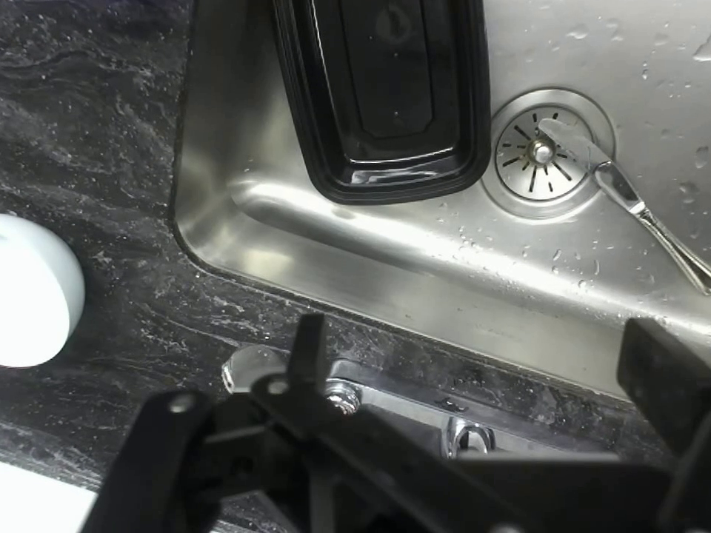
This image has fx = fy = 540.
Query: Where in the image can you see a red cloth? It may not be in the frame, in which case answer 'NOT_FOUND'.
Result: NOT_FOUND
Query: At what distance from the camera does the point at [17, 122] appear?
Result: Approx. 372 millimetres.
